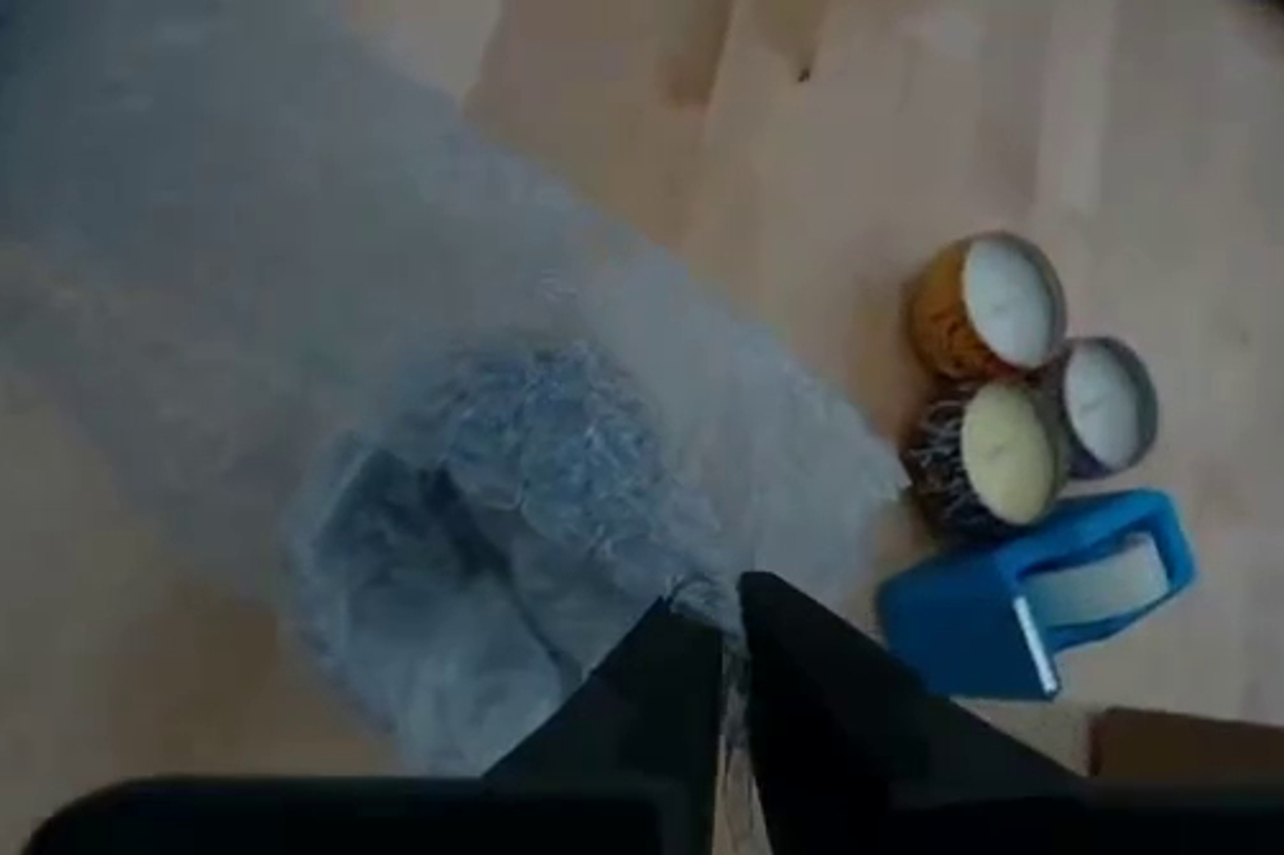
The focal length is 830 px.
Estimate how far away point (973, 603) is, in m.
0.287
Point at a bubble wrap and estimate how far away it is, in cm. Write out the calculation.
Location: (305, 366)
Edge pixels: (204, 570), (543, 175)
Size in pixels = √((543 − 204)² + (570 − 175)²) = 521 px
Physical size ≈ 17.1 cm
Depth = focal length × physical size / size in pixels = 830 × 17.1 / 521 = 27.2 cm
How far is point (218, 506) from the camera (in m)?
0.236
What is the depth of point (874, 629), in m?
0.325
